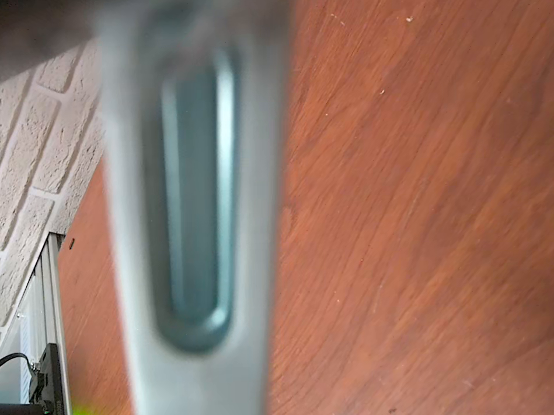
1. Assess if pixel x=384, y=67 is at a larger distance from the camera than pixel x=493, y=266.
Yep.
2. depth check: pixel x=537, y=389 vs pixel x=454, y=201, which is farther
pixel x=454, y=201
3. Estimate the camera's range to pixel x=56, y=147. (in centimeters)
53.5
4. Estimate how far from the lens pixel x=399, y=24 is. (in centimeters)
21.2
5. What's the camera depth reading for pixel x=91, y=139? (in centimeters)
55.4
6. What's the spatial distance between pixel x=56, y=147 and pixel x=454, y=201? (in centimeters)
54.4
